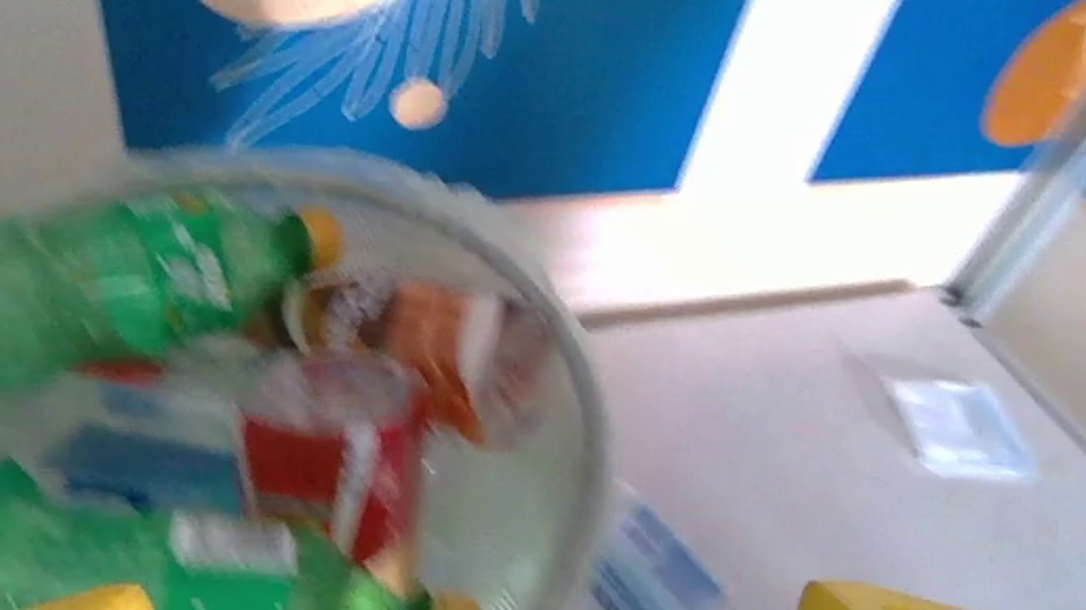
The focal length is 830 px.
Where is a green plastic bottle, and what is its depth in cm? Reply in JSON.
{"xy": [26, 299], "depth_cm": 27.9}
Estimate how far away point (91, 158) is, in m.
0.51
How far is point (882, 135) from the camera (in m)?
0.69
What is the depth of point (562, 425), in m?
0.31
